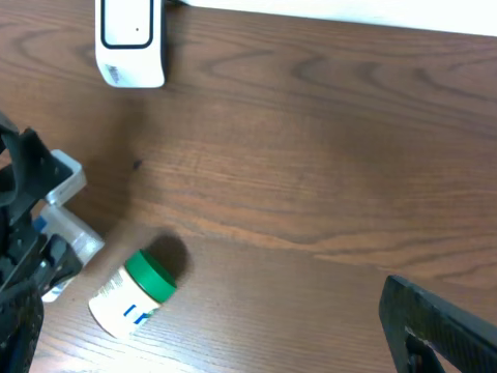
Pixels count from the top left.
**Teleop check — nudging the hand 10cm forward, would it still be short of the green lid @ x=151, y=276? Return JSON.**
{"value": true}

**Do we move right or left to line up with the green lid @ x=151, y=276? Return JSON.**
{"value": "left"}

